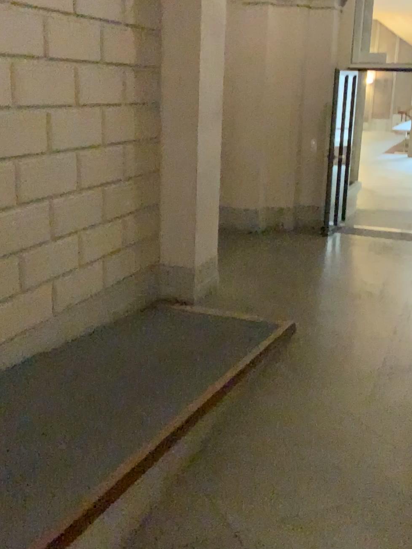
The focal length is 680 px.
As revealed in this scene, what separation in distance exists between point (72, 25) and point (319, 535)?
10.9 ft

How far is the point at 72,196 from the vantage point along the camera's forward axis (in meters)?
4.52

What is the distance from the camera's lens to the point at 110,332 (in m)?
4.84

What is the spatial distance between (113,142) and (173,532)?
2.93 m

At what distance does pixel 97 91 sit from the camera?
15.3 feet

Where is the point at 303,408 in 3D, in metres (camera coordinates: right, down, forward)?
(0.59, 0.81, 4.11)

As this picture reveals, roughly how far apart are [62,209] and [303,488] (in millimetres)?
2322

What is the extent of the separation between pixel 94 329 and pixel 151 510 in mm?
1996

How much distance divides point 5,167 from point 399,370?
2879mm

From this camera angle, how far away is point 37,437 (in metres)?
3.18

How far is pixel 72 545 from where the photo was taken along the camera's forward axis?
2.44 m

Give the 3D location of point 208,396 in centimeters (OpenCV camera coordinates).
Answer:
(2, 69, 389)

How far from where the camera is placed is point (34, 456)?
299 centimetres

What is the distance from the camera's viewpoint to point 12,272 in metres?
4.00

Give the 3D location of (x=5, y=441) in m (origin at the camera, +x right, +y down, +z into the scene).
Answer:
(-0.92, 0.76, 3.13)

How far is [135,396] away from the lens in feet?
12.4

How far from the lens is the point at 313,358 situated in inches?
190

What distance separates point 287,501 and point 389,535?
475 mm
